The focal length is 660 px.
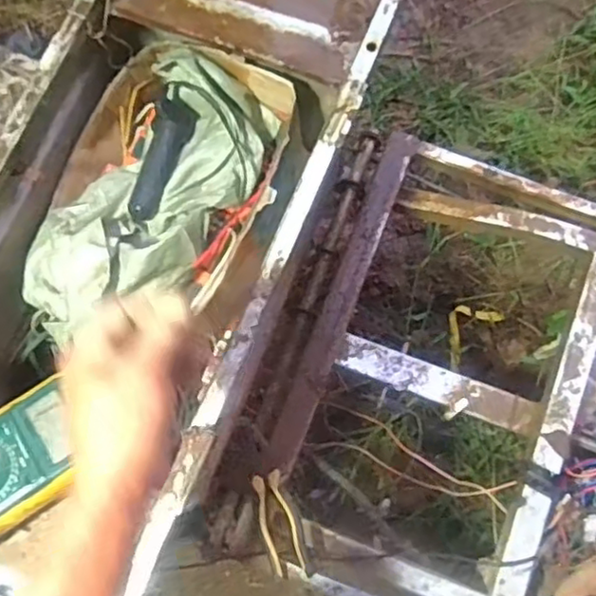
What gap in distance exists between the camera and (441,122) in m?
1.306

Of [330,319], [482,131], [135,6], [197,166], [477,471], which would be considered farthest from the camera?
[482,131]

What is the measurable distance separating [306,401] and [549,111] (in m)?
0.827

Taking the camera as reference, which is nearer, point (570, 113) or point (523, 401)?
point (523, 401)

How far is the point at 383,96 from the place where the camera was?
131.7 cm

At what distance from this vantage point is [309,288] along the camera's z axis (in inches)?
38.71

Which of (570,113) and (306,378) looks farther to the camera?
(570,113)

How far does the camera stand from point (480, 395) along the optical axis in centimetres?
94.3

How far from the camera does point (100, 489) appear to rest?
1.231 feet

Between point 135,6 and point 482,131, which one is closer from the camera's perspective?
point 135,6

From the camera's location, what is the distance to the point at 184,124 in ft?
2.724

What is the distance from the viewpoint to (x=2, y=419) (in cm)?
57.8

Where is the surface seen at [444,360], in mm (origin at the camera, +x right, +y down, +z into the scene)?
(268, 114, 1208)

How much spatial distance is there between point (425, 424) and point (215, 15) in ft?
2.482

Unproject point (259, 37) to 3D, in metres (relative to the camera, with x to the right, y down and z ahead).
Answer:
(-0.041, -0.276, 0.711)

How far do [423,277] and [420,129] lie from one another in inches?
11.57

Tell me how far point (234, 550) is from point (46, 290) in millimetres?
412

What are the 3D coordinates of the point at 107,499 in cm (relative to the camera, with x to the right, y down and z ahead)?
(-10.7, 11.4, 37.5)

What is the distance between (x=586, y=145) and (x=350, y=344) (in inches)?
27.13

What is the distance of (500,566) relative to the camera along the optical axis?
0.835 meters

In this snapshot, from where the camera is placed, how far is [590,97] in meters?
1.344

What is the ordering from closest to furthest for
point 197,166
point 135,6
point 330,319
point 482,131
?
point 135,6, point 197,166, point 330,319, point 482,131

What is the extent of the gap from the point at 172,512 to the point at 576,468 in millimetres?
598
